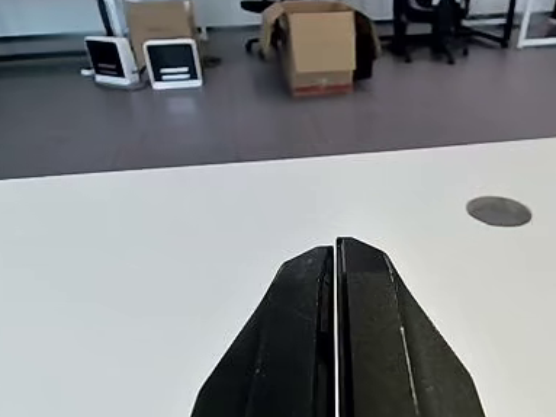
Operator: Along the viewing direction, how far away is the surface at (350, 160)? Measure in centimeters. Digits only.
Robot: 48.2
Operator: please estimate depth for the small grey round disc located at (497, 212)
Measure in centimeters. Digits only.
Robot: 38.4
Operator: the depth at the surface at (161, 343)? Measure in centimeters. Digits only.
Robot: 27.6
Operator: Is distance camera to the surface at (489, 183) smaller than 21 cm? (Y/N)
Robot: N
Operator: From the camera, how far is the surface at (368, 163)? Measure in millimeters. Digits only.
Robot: 476
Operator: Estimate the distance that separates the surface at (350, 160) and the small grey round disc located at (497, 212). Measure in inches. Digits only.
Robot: 6.4
